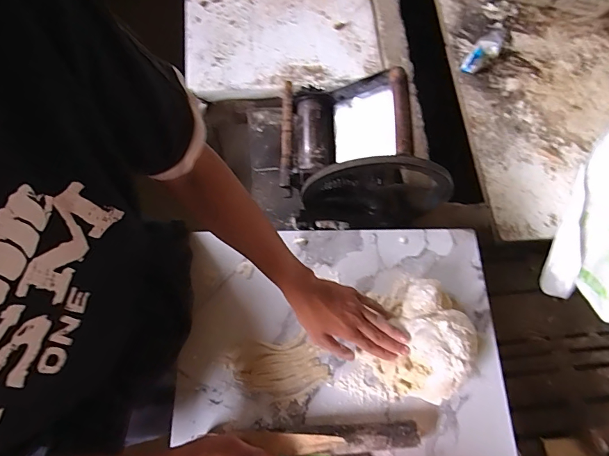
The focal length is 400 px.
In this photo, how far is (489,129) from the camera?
3.312ft

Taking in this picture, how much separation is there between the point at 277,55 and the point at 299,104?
0.411 meters

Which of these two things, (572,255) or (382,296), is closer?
(382,296)

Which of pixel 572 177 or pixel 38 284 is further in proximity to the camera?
pixel 572 177

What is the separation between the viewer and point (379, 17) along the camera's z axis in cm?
113.7

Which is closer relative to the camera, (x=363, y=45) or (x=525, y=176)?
(x=525, y=176)

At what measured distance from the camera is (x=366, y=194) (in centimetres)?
68.8

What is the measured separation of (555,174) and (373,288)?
25.25 inches

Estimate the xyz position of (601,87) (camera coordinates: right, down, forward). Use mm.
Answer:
(800, -377, 1073)

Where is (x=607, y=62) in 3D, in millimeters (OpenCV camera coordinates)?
(843, -459, 1108)

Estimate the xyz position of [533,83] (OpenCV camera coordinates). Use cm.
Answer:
(60.9, -38.4, 106.0)

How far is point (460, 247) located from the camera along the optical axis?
2.226 feet

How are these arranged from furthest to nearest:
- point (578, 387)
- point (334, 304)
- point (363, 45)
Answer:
point (363, 45) > point (578, 387) > point (334, 304)

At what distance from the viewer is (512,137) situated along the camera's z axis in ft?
3.303

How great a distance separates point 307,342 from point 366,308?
10.9 cm

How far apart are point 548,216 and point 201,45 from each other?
0.981 metres

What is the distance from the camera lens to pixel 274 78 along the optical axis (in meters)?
1.054

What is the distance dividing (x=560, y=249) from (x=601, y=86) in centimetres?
53.4

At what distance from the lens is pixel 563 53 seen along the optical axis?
1096mm

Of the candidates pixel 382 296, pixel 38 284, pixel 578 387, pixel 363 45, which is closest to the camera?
pixel 38 284

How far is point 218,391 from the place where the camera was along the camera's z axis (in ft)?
1.928

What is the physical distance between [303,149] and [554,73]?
2.669 ft

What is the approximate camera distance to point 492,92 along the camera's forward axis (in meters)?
1.045
